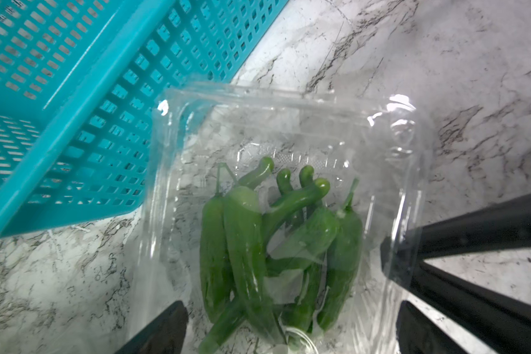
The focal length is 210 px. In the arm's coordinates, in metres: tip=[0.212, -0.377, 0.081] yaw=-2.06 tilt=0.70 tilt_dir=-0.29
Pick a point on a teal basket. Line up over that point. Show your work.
Teal basket: at (77, 62)
Where the gripper would land: (299, 281)
Offset right in the image ≈ -0.265 m
Offset up in the image ≈ 0.227 m
Image right, in the arm's axes = (cos(yaw), sin(yaw)) = (cos(-2.06), sin(-2.06)) = (-0.470, -0.883)
Image up, in the arm's axes = (-sin(yaw), cos(yaw)) = (0.883, -0.470)
Move = offset right × image right + offset up × image up = -0.265 × (-0.470, -0.883) + 0.227 × (0.883, -0.470) = (0.325, 0.127) m
Goal = tip + move = (0.212, -0.377) + (0.325, 0.127) = (0.537, -0.250) m
Length of the move = √(0.325² + 0.127²) = 0.349 m
Lined up to begin with (within 0.02 m)? 0.349 ≥ 0.02, so no
